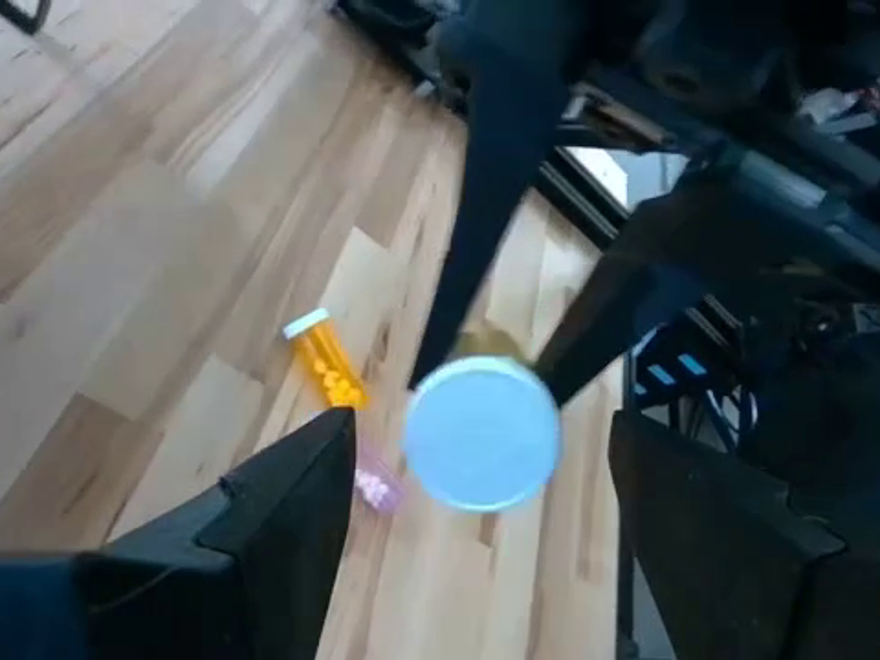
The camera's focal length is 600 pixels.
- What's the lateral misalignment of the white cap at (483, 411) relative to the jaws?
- 0.003 metres left
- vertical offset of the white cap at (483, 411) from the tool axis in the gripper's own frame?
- 0.008 metres up
